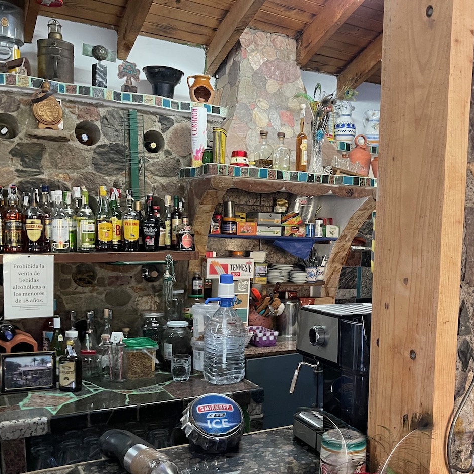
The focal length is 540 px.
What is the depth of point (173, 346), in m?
2.932
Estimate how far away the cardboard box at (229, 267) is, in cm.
337.1
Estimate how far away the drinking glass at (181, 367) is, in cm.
265.0
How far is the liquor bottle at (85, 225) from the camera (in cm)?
277.5
